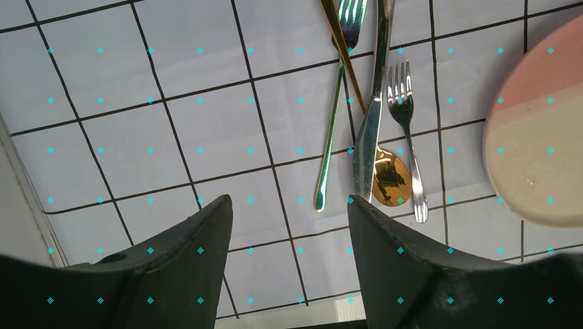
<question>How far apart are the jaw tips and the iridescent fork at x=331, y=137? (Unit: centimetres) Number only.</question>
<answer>14.4</answer>
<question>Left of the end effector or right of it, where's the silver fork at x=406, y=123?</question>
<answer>right</answer>
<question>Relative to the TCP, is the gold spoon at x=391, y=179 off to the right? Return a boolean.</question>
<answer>true</answer>
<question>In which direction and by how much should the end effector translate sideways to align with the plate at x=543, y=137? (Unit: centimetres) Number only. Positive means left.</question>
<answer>-24.3</answer>
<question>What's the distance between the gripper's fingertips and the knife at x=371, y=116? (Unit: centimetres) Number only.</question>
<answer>15.6</answer>
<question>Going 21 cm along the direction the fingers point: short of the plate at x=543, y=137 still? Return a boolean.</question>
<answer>false</answer>
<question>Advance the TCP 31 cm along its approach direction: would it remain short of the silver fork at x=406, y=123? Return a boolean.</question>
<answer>false</answer>
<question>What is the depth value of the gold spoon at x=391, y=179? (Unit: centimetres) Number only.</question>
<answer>28.8</answer>
